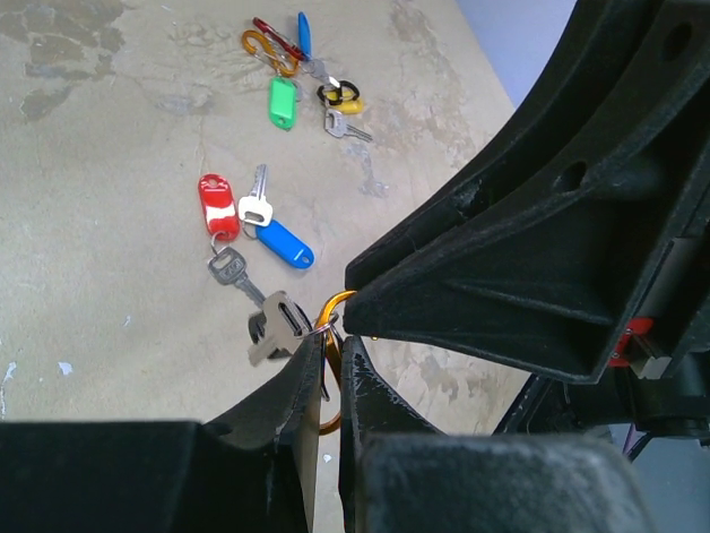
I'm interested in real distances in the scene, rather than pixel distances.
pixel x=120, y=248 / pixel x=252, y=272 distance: 3 inches
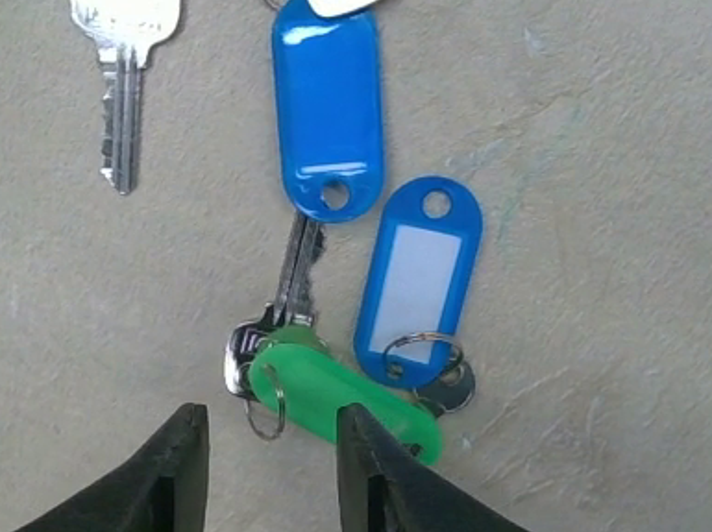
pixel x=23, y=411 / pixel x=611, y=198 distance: 6 inches
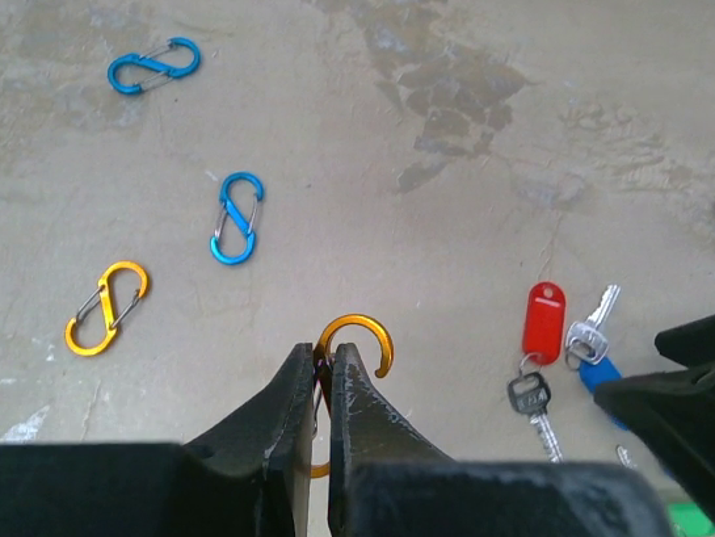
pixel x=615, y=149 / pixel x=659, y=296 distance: 4 inches
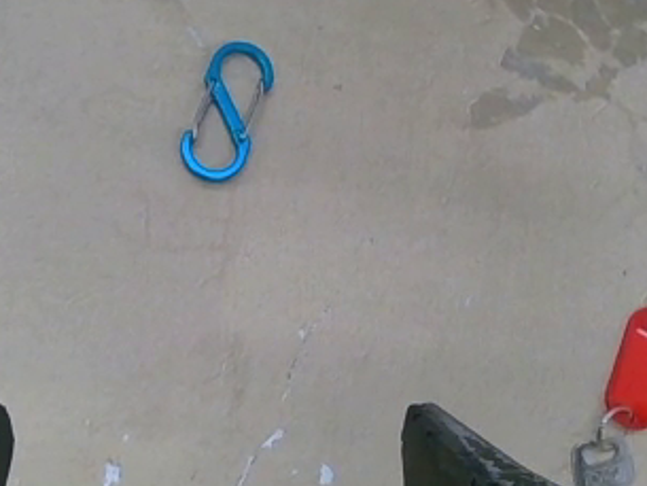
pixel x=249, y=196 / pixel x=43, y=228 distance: 3 inches
